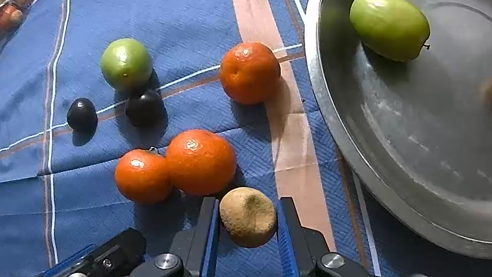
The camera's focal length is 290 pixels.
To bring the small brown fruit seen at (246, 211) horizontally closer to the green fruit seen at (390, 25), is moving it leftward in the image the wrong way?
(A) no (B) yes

B

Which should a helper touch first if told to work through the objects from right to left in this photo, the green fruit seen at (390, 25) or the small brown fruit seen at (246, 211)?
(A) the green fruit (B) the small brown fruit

A

